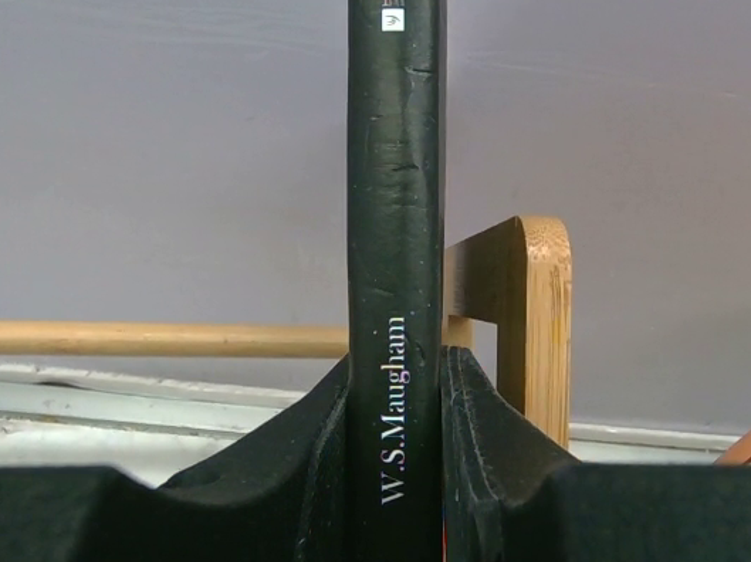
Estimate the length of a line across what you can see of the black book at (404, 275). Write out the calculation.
Actual size ~ 1.7 cm
Edges: (348, 275), (442, 275)
Apparent size = 442 - 348 = 94 px
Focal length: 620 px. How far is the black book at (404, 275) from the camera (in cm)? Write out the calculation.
Distance from the camera = focal length * actual size / apparent size = 620 * 1.7 / 94 = 11.2 cm
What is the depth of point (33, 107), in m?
0.26
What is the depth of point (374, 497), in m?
0.11
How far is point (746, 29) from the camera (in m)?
0.23
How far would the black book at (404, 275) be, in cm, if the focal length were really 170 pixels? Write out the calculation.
Distance from the camera = focal length * actual size / apparent size = 170 * 1.7 / 94 = 3.1 cm
